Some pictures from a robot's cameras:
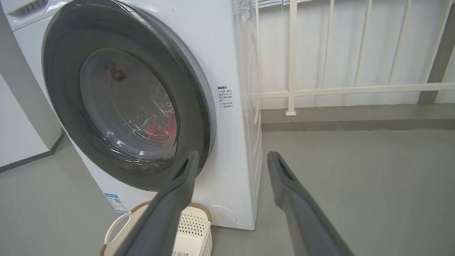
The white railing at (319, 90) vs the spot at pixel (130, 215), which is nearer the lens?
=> Of the white railing at (319, 90) and the spot at pixel (130, 215), the lower depth value goes to the spot at pixel (130, 215).
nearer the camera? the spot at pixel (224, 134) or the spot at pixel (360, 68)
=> Out of the spot at pixel (224, 134) and the spot at pixel (360, 68), closest to the camera is the spot at pixel (224, 134).
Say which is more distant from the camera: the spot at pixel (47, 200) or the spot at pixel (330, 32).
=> Of the two, the spot at pixel (47, 200) and the spot at pixel (330, 32), the farther is the spot at pixel (330, 32).
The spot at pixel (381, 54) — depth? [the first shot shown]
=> Seen from the camera, the spot at pixel (381, 54) lies at a depth of 1.068 m.
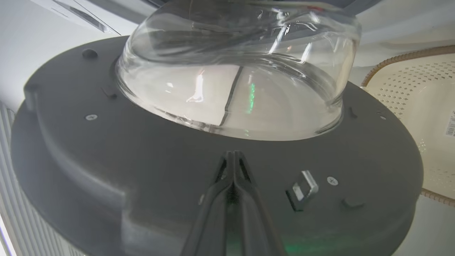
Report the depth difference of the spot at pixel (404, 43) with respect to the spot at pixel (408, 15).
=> Measured from the camera, the spot at pixel (404, 43) sits behind the spot at pixel (408, 15) by 0.073 m.
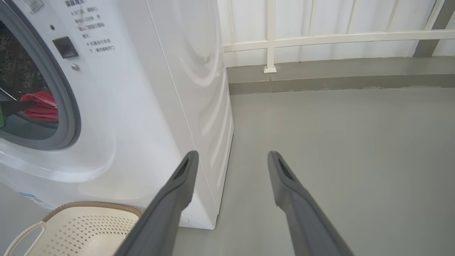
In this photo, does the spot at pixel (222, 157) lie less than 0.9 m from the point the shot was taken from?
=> Yes.
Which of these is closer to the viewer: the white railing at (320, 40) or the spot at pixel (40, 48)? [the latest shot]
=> Comparing the white railing at (320, 40) with the spot at pixel (40, 48), the nearer to the camera is the spot at pixel (40, 48).
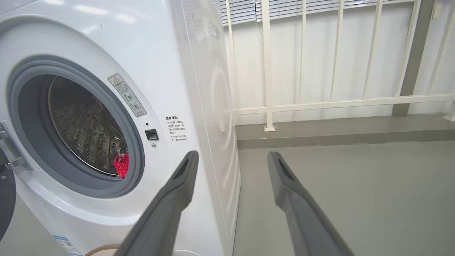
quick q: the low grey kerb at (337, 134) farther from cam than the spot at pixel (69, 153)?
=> Yes.
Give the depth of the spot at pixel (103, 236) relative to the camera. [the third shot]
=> The z-distance from the camera to the spot at pixel (103, 236) is 0.508 m.
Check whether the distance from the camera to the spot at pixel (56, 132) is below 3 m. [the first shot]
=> Yes.
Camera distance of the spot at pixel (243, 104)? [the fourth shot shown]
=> The depth of the spot at pixel (243, 104) is 1.362 m.
